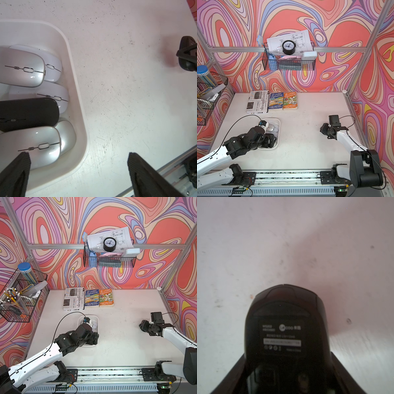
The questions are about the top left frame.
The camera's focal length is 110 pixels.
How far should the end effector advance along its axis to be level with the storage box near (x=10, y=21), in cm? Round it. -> 15 cm
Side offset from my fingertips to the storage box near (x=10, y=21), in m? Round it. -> 0.12 m to the left
